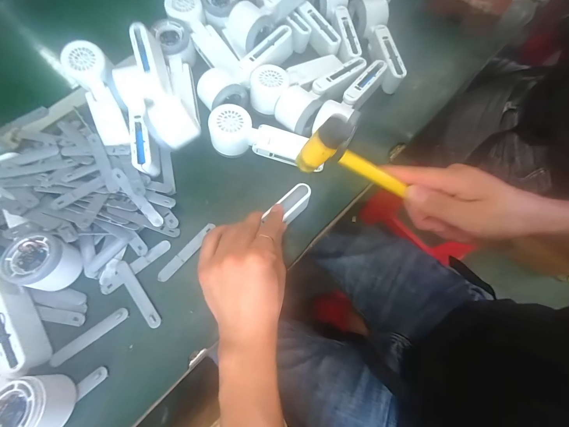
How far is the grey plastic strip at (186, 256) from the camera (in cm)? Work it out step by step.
Opposite edges: (214, 225), (158, 281)
True size ~ 10.3 cm
Size in pixels = sqrt((214 - 158)**2 + (281 - 225)**2) = 79 px
Focal length ~ 270 px
Distance = focal length * true size / size in pixels = 270 * 10.3 / 79 = 35.2 cm
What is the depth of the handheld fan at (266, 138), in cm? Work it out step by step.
Opposite edges: (208, 119), (295, 160)
True size ~ 13.6 cm
Size in pixels = sqrt((295 - 208)**2 + (160 - 119)**2) = 96 px
Distance = focal length * true size / size in pixels = 270 * 13.6 / 96 = 38.2 cm
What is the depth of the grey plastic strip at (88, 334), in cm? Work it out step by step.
Opposite edges: (49, 364), (128, 310)
True size ~ 11.3 cm
Size in pixels = sqrt((128 - 49)**2 + (364 - 310)**2) = 96 px
Distance = focal length * true size / size in pixels = 270 * 11.3 / 96 = 31.8 cm
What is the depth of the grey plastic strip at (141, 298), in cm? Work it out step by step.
Opposite edges: (117, 261), (158, 327)
True size ~ 9.5 cm
Size in pixels = sqrt((158 - 117)**2 + (327 - 261)**2) = 78 px
Distance = focal length * true size / size in pixels = 270 * 9.5 / 78 = 32.9 cm
